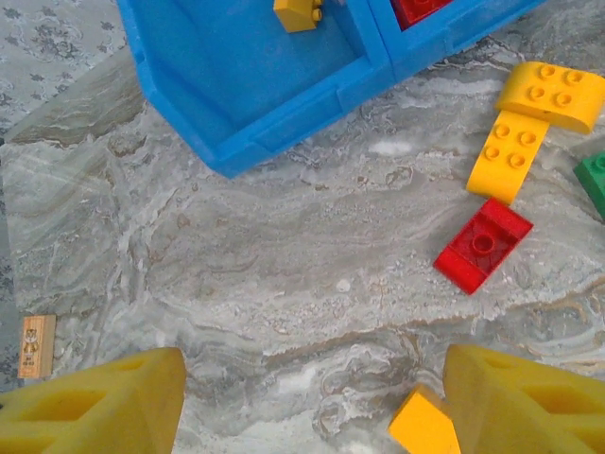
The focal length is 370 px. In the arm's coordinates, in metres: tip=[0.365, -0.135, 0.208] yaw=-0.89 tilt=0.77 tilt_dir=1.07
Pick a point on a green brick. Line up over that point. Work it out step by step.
Green brick: at (589, 170)
Where the gripper would land: (403, 338)
Gap right in the image ≈ 0.123 m
Gap up in the image ≈ 0.102 m
Image right, in the arm's axes = (cos(yaw), sin(yaw)) = (cos(-0.89), sin(-0.89)) = (0.629, -0.777)
Image up, in the arm's axes = (-sin(yaw), cos(yaw)) = (0.777, 0.629)
Move = gap right · image right + gap up · image up = 0.123 · (0.629, -0.777) + 0.102 · (0.777, 0.629) = (0.157, -0.031) m
New position = tip + move = (0.365, -0.135) + (0.157, -0.031) = (0.522, -0.166) m
Distance to move = √(0.157² + (-0.031)²) = 0.160 m
Lined up before the move (within 0.02 m)? 0.160 ≥ 0.02, so no
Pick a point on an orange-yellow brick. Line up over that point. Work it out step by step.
Orange-yellow brick: at (421, 426)
Where the gripper would land: (403, 338)
Gap right in the image ≈ 0.012 m
Gap up in the image ≈ -0.049 m
Image right, in the arm's axes = (cos(yaw), sin(yaw)) = (cos(-0.89), sin(-0.89)) = (0.629, -0.777)
Image up, in the arm's axes = (-sin(yaw), cos(yaw)) = (0.777, 0.629)
Move = gap right · image right + gap up · image up = 0.012 · (0.629, -0.777) + (-0.049) · (0.777, 0.629) = (-0.031, -0.040) m
New position = tip + move = (0.365, -0.135) + (-0.031, -0.040) = (0.334, -0.175) m
Distance to move = √((-0.031)² + (-0.040)²) = 0.051 m
Lined up before the move (within 0.02 m)? 0.051 ≥ 0.02, so no
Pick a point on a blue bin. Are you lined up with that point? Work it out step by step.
Blue bin: at (244, 87)
Where the gripper would land: (403, 338)
Gap right in the image ≈ -0.131 m
Gap up in the image ≈ 0.229 m
Image right, in the arm's axes = (cos(yaw), sin(yaw)) = (cos(-0.89), sin(-0.89)) = (0.629, -0.777)
Image up, in the arm's axes = (-sin(yaw), cos(yaw)) = (0.777, 0.629)
Move = gap right · image right + gap up · image up = -0.131 · (0.629, -0.777) + 0.229 · (0.777, 0.629) = (0.096, 0.246) m
New position = tip + move = (0.365, -0.135) + (0.096, 0.246) = (0.461, 0.111) m
Distance to move = √(0.096² + 0.246²) = 0.264 m
Lined up (within 0.02 m)? 0.264 ≥ 0.02, so no
